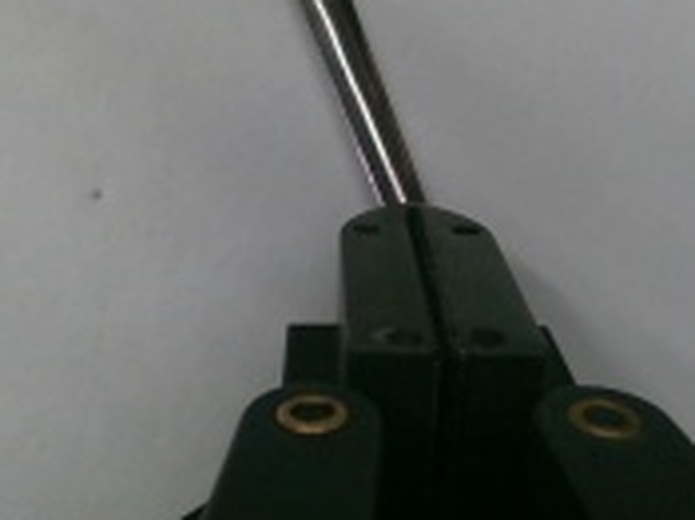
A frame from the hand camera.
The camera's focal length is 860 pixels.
Prompt: Camera distance of the spot at (621,252)?
Response: I'd say 0.118 meters.

Prompt: How far into the scene is the spot at (689,402), counting from the camera?
Response: Its depth is about 0.114 meters.

Prompt: What's the 3D distance the spot at (689,402) to the spot at (454,327)?
Response: They're about 0.051 meters apart.

Prompt: From the camera's point of view, which is nearer: the spot at (530,176) or the spot at (454,327)?
Response: Closer: the spot at (454,327)

Prompt: What's the depth of the spot at (502,502) in this frame?
Response: Depth: 0.078 meters.

Prompt: What's the camera's distance to the spot at (184,109)?
Response: 0.116 meters or so.

Prompt: Report the depth value at the spot at (283,275).
Response: The spot at (283,275) sits about 0.112 meters away.

Prompt: Let me check the distance from the spot at (502,502) to the spot at (530,176).
Response: They're about 0.054 meters apart.

